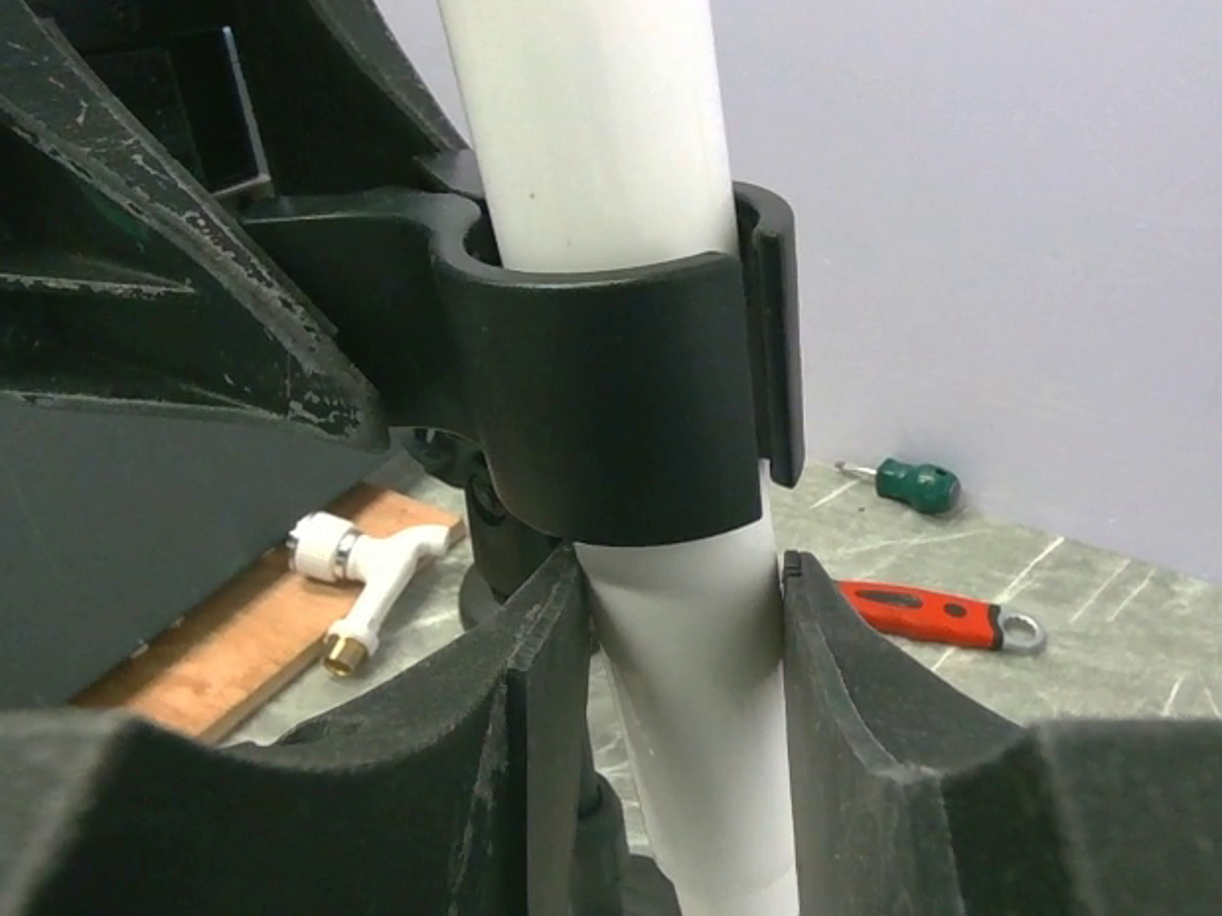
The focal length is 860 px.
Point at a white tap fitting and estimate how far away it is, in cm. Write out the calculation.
Pixel: (340, 555)
Endpoints: (355, 669), (369, 537)
Size in the image = sqrt((369 - 355)^2 + (669 - 537)^2) = 133 px
Actual size ≈ 8.0 cm
Depth = focal length * actual size / size in the image = 860 * 8.0 / 133 = 51.7 cm
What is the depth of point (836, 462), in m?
0.68
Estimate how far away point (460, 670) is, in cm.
9.1
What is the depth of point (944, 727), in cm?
7.5
